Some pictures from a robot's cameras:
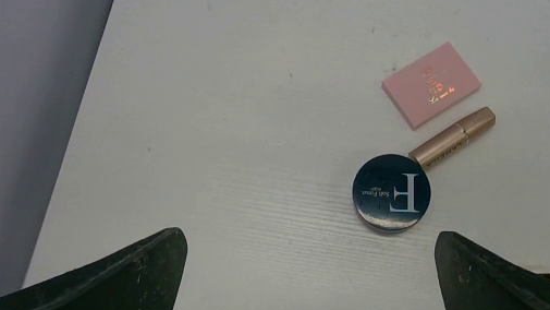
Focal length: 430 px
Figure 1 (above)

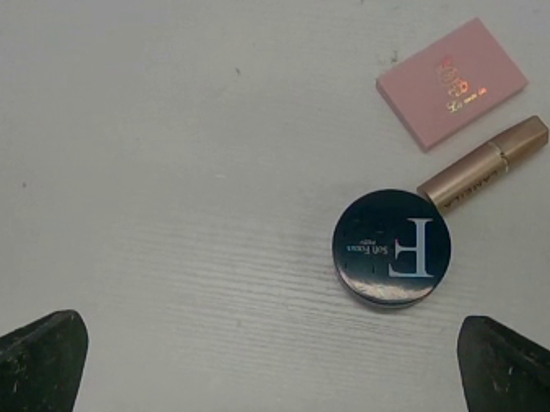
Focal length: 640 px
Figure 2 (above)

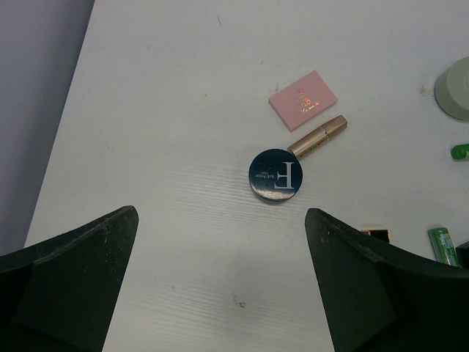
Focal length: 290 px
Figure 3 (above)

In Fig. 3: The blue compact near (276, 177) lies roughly 19.4 cm from the fingertips.
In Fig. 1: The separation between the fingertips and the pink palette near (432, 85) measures 27.3 cm.
